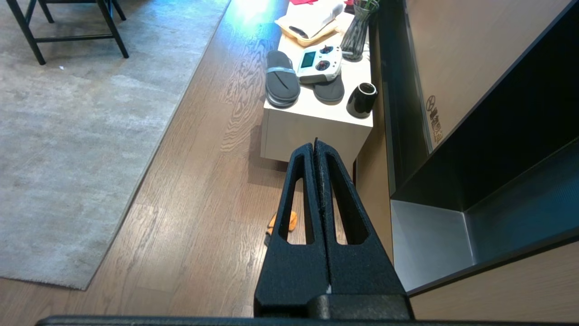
Prompt: What is the Euclidean distance between point x=48, y=221 and point x=525, y=222 in cm?
Response: About 154.3 cm

Prompt: Tell me how far into the scene point x=554, y=294 sits, measured from the camera. Answer in cm.
Response: About 39.7 cm

Prompt: What is the true 3D distance from point x=533, y=175 to point x=75, y=223 in cm?
Response: About 148.3 cm

Prompt: Which of point x=48, y=221 and point x=241, y=61 is at the front, depth-wise?
Response: Point x=48, y=221

Prompt: Estimate the real-world distance between point x=554, y=294 and point x=390, y=243. Answer in cm.
Response: About 43.3 cm

Prompt: I need to know: is point x=75, y=223 over 240 cm from the camera?
Response: Nope

